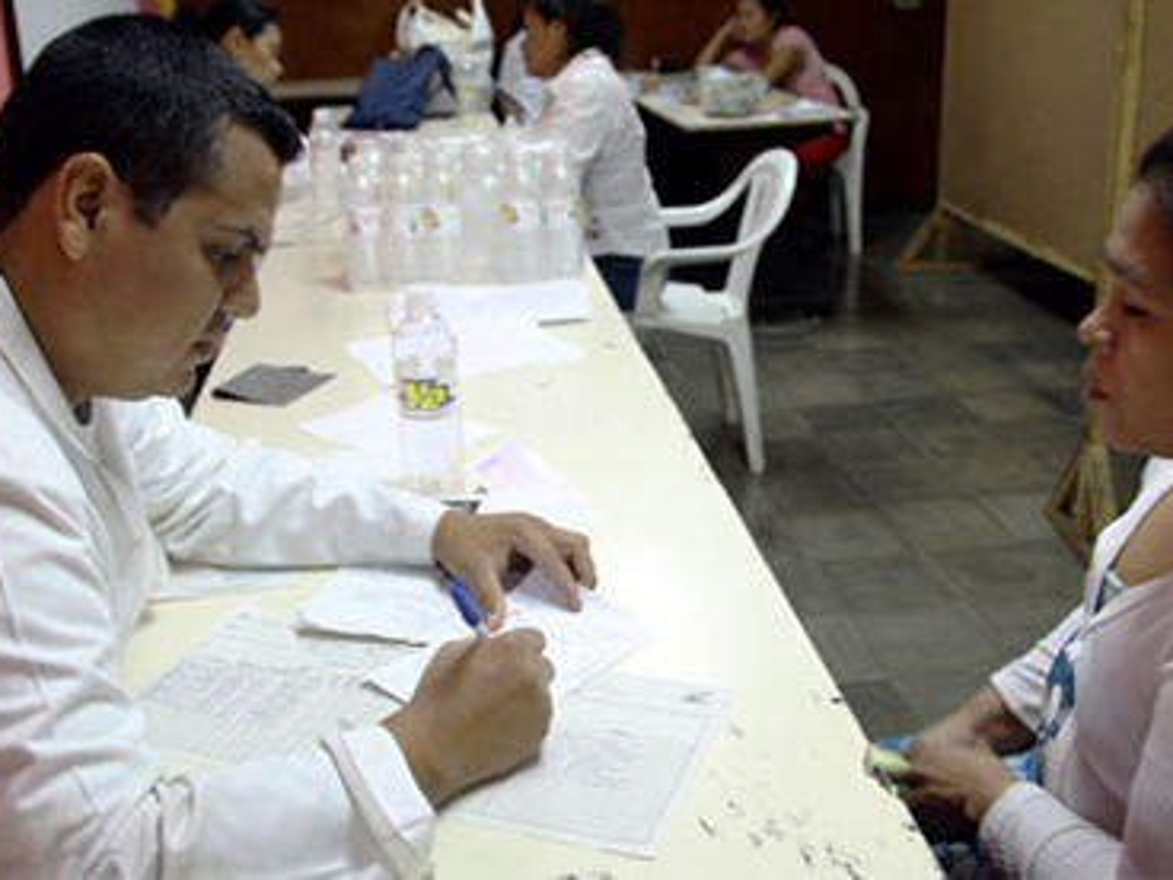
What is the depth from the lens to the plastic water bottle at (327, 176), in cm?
350.2
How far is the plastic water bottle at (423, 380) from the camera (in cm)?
176.9
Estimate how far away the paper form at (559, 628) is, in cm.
131.8
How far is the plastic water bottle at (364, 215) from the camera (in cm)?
277.3
